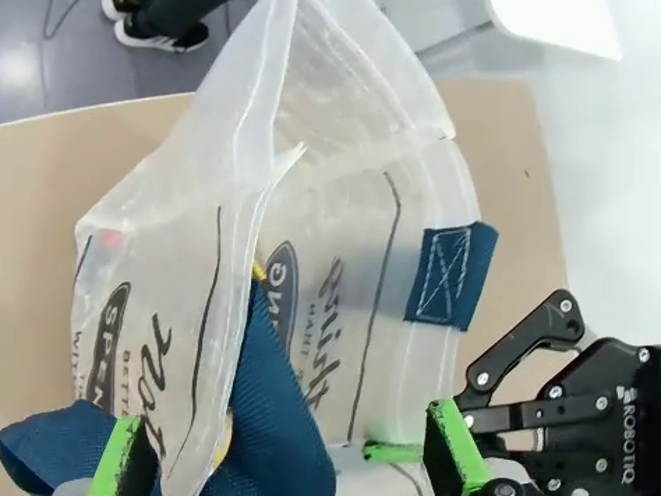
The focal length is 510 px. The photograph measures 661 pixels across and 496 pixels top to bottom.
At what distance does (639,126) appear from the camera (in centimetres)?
102.6

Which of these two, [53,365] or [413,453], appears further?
[53,365]

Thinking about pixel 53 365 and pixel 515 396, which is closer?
pixel 53 365

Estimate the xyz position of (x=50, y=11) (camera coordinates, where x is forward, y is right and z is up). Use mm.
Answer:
(1124, -744, 660)

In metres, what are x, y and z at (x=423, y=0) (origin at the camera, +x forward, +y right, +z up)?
(1.551, 0.318, 0.836)

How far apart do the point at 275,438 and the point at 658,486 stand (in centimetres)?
13.4

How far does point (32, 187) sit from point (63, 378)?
0.500ft

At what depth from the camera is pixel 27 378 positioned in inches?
13.07

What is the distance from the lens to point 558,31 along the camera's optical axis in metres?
0.82

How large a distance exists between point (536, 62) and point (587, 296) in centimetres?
63.5

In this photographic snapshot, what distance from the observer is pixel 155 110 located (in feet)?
1.32

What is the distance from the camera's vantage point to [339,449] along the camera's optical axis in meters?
0.21

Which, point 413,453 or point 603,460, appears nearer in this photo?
point 603,460

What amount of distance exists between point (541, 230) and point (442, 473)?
0.67 m

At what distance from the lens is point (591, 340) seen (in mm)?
197

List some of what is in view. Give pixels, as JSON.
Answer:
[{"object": "navy handle", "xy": [260, 475]}]

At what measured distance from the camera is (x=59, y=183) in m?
0.36

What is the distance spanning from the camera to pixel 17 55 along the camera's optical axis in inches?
42.30
